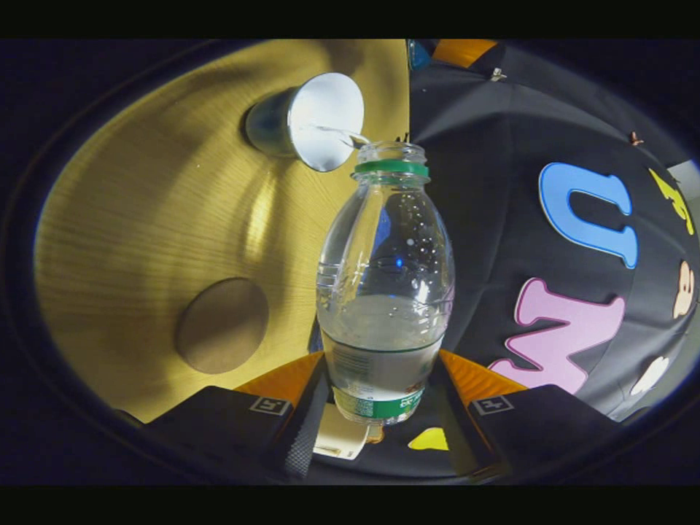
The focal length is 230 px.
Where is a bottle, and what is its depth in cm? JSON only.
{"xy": [386, 256], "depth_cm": 9.1}
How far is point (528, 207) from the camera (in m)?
0.457
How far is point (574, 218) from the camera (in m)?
0.401
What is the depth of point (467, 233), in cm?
50.5
